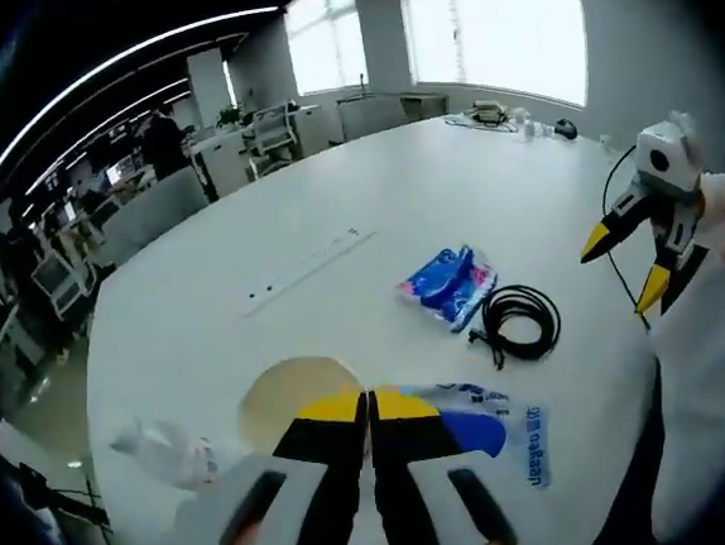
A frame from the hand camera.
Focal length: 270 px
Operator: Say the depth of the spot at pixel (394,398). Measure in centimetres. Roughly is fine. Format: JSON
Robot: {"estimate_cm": 10}
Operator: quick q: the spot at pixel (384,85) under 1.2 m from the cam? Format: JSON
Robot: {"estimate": false}
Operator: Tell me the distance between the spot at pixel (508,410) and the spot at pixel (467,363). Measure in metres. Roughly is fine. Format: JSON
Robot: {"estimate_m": 0.08}
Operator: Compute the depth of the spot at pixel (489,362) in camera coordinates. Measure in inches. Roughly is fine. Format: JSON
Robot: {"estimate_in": 11}
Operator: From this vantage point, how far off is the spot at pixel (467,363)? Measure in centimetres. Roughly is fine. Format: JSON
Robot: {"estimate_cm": 28}
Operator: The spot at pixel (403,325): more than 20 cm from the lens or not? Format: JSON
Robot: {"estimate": true}
